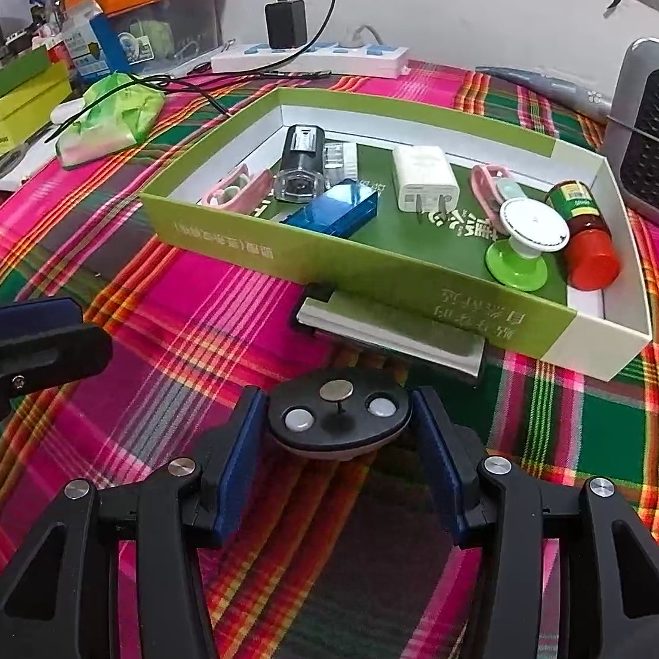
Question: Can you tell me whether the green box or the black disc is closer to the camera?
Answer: The black disc

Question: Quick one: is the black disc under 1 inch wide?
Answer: No

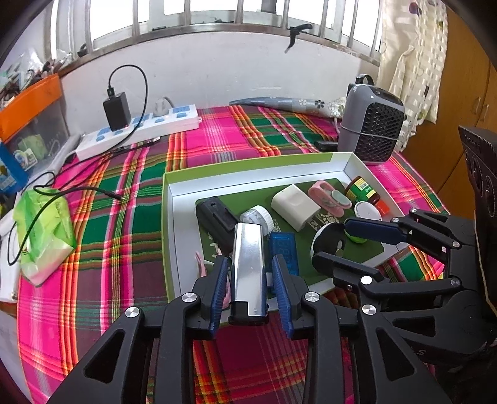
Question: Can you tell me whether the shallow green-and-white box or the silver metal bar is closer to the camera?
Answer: The silver metal bar

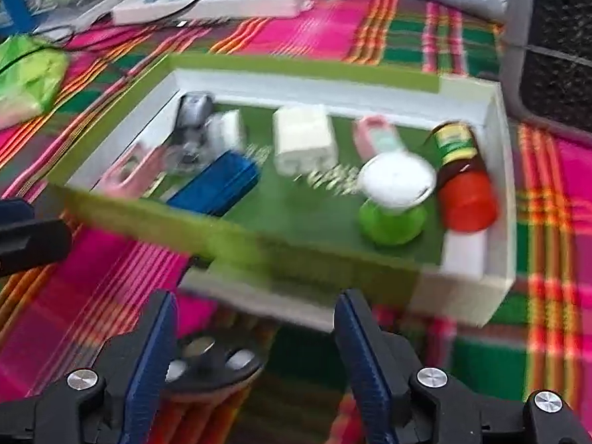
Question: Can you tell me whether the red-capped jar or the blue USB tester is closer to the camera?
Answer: The red-capped jar

